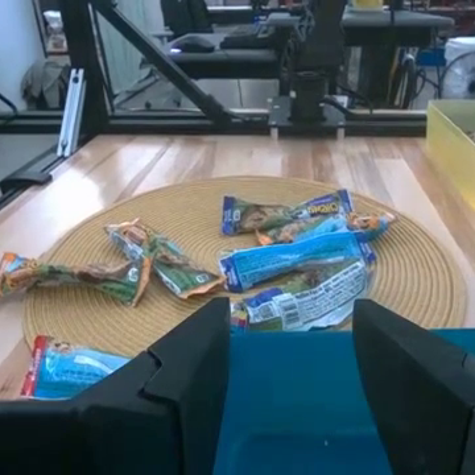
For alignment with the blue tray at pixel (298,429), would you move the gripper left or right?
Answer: right
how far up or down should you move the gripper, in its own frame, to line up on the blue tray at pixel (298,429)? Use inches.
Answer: down: 4.9 inches
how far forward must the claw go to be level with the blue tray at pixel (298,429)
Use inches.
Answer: about 3.5 inches
